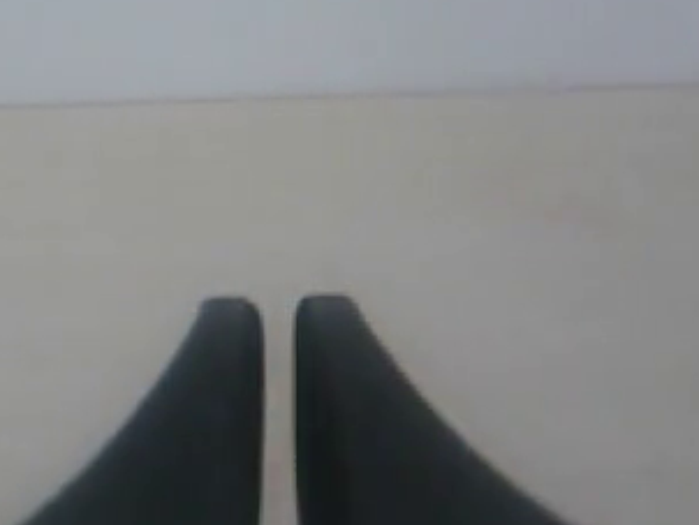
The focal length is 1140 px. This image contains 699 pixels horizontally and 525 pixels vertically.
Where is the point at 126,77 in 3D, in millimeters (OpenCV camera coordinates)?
(-127, -105, 637)

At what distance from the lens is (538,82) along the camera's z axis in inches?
22.99

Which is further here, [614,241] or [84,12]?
[84,12]

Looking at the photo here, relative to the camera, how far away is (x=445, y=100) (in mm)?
592

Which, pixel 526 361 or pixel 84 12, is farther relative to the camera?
pixel 84 12

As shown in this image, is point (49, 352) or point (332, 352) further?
point (49, 352)

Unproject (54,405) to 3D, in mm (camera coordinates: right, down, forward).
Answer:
(-119, 57, 464)

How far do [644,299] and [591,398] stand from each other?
2.15 inches

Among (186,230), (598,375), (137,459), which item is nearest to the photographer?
(137,459)

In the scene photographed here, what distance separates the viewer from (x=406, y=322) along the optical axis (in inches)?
18.37

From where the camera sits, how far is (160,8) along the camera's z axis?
1.965ft

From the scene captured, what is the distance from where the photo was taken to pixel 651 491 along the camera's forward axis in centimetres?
38.6

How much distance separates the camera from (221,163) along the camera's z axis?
1.915 ft

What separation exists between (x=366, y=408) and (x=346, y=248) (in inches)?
16.43

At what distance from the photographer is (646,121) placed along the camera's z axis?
54.5cm

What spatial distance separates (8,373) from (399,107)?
0.787 ft

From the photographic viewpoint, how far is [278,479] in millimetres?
118

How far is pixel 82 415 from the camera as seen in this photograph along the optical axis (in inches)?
18.00

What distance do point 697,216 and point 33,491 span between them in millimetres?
286

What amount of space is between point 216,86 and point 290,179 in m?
0.099

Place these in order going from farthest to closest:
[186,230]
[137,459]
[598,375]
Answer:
1. [186,230]
2. [598,375]
3. [137,459]

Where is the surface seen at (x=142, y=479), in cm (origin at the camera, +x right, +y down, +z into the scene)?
(-1.4, 1.5, 8.1)

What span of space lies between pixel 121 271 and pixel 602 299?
8.49 inches
